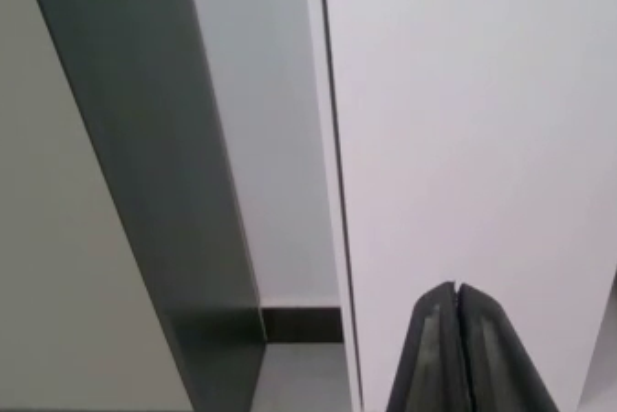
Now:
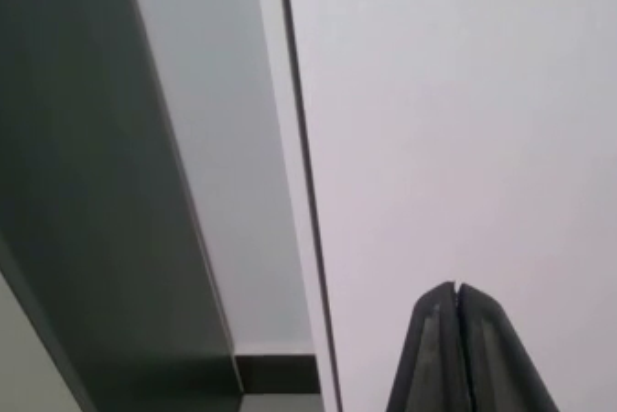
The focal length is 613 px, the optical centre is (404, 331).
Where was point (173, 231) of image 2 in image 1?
[217, 196]
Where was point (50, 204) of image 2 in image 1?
[142, 163]
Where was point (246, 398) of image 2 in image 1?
[269, 346]
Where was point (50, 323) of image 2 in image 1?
[142, 250]
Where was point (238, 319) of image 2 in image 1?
[266, 277]
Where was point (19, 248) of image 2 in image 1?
[125, 192]
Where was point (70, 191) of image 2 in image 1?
[154, 155]
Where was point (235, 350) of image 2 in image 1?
[261, 303]
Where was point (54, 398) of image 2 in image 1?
[138, 312]
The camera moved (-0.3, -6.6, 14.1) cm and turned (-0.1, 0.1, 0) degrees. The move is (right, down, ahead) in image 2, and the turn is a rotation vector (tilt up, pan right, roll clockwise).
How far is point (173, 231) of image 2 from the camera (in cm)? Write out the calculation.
In image 1: (217, 196)
Lens distortion: small
With the camera's turn undone = (217, 196) rotated by (0.1, -0.1, 0) degrees = (216, 195)
Disparity in x = 216 - 173 = 43 px
Pixels from centre = 216 - 404 = -188 px
Depth = (focal length · move right - pixels from centre · move ahead) / disparity = (613 · (-0.3) - (-188) · 14.1) / 43 = (-183.9 - (-2650.8)) / 43 = 2466.9 / 43 = 57.4 cm
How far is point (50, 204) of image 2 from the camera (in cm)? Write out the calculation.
In image 1: (142, 163)
Lens distortion: small
With the camera's turn undone = (142, 163) rotated by (0.1, -0.1, 0) degrees = (141, 162)
Disparity in x = 141 - 50 = 91 px
Pixels from centre = 141 - 404 = -263 px
Depth = (focal length · move right - pixels from centre · move ahead) / disparity = (613 · (-0.3) - (-263) · 14.1) / 91 = (-183.9 - (-3708.3)) / 91 = 3524.4 / 91 = 38.7 cm
